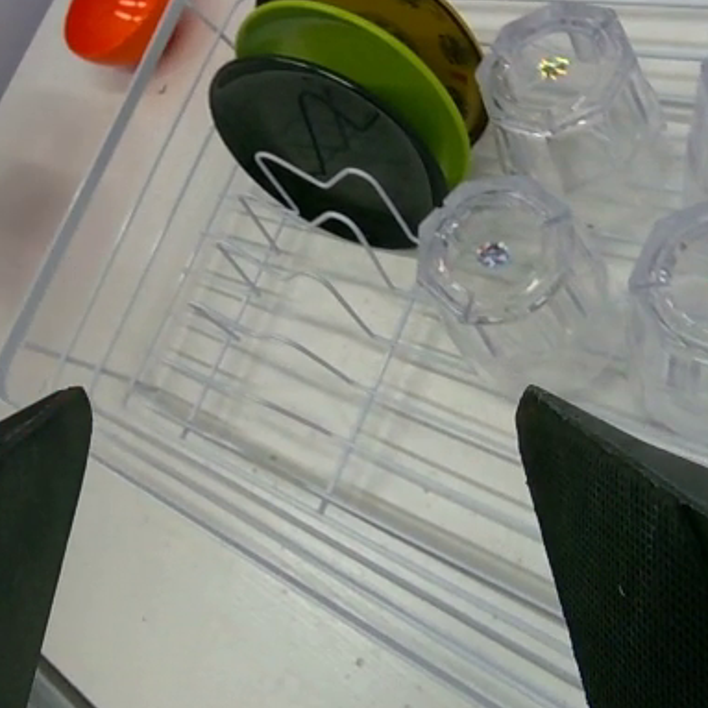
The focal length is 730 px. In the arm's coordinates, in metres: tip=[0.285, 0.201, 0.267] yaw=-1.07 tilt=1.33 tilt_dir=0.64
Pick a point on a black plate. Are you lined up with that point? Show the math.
Black plate: at (292, 109)
Spot straight below the gripper: (567, 519)
Gap right in the image ≈ -0.085 m
Gap up in the image ≈ 0.197 m
Image right, in the arm's axes = (cos(yaw), sin(yaw)) = (cos(-1.07), sin(-1.07)) = (0.480, -0.877)
Image up, in the arm's axes = (-sin(yaw), cos(yaw)) = (0.877, 0.480)
Move = gap right × image right + gap up × image up = -0.085 × (0.480, -0.877) + 0.197 × (0.877, 0.480) = (0.132, 0.169) m
Goal = tip + move = (0.285, 0.201) + (0.132, 0.169) = (0.417, 0.370) m
Distance to move = √(0.132² + 0.169²) = 0.214 m
Lined up (within 0.02 m)? 0.214 ≥ 0.02, so no
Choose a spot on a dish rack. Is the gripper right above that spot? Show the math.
Dish rack: at (272, 374)
Spot straight below the gripper: (567, 519)
Gap right in the image ≈ -0.168 m
Gap up in the image ≈ 0.101 m
Image right, in the arm's axes = (cos(yaw), sin(yaw)) = (cos(-1.07), sin(-1.07)) = (0.480, -0.877)
Image up, in the arm's axes = (-sin(yaw), cos(yaw)) = (0.877, 0.480)
Move = gap right × image right + gap up × image up = -0.168 × (0.480, -0.877) + 0.101 × (0.877, 0.480) = (0.008, 0.196) m
Goal = tip + move = (0.285, 0.201) + (0.008, 0.196) = (0.293, 0.397) m
Distance to move = √(0.008² + 0.196²) = 0.196 m
Lined up (within 0.02 m)? 0.196 ≥ 0.02, so no
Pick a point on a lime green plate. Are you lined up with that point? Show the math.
Lime green plate: at (324, 36)
Spot straight below the gripper: (567, 519)
Gap right in the image ≈ -0.056 m
Gap up in the image ≈ 0.220 m
Image right, in the arm's axes = (cos(yaw), sin(yaw)) = (cos(-1.07), sin(-1.07)) = (0.480, -0.877)
Image up, in the arm's axes = (-sin(yaw), cos(yaw)) = (0.877, 0.480)
Move = gap right × image right + gap up × image up = -0.056 × (0.480, -0.877) + 0.220 × (0.877, 0.480) = (0.166, 0.155) m
Goal = tip + move = (0.285, 0.201) + (0.166, 0.155) = (0.451, 0.356) m
Distance to move = √(0.166² + 0.155²) = 0.227 m
Lined up (within 0.02 m)? 0.227 ≥ 0.02, so no
